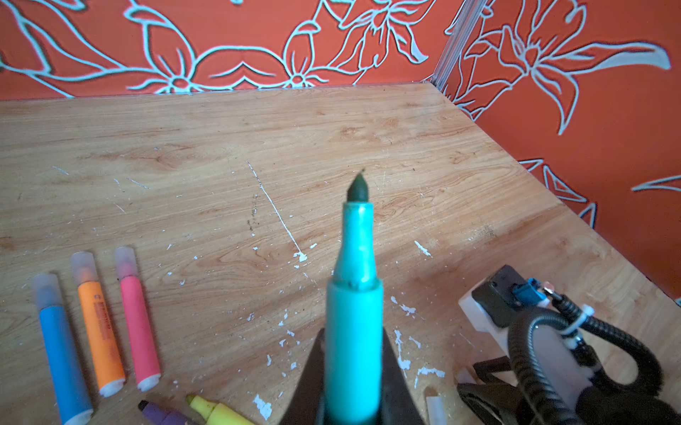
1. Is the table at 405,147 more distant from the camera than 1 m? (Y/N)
N
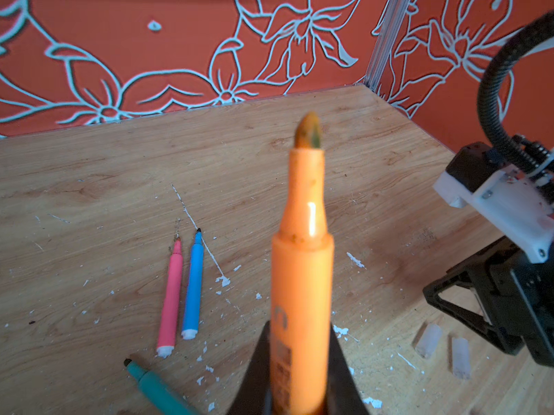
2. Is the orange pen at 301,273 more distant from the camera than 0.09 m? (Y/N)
N
